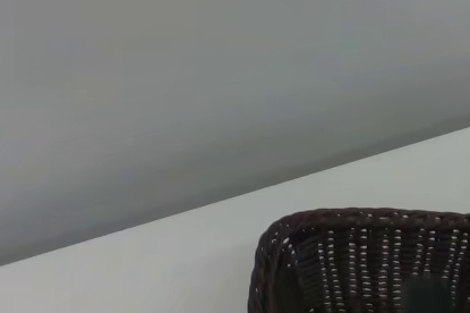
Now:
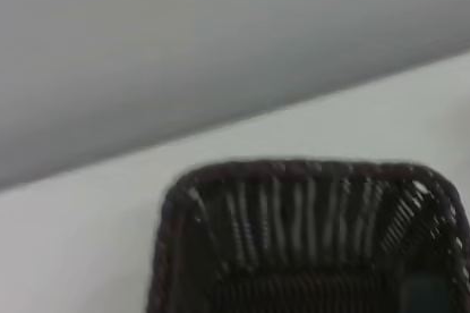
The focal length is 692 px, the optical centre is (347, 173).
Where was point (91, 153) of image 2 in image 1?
[187, 199]
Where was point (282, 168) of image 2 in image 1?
[370, 216]
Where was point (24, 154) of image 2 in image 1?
[127, 200]
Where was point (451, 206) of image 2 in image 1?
out of view
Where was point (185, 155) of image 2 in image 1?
[275, 203]
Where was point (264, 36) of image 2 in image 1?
[351, 89]
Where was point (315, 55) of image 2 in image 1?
[400, 105]
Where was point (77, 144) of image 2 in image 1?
[175, 191]
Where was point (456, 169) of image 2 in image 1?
out of view
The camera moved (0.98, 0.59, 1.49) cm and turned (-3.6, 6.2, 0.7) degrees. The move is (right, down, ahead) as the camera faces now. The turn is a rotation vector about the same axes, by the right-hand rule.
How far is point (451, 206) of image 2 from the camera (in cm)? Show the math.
Match in image 1: out of view, so can't triangulate
Depth by eye ≈ 54.4 cm
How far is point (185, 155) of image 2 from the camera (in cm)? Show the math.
Match in image 1: (275, 203)
Lens distortion: small
Corrected for the turn = (275, 203) rotated by (3.6, -6.2, -0.7) degrees = (198, 161)
Disparity in x = 198 - 185 = 13 px
Pixels from centre = 198 - 347 = -149 px
Depth = (focal length * move right - pixels from centre * move ahead) / disparity = (692 * 0.98 - (-149) * 1.49) / 13 = (678.16 - (-222.01)) / 13 = 900.17 / 13 = 69.2 cm
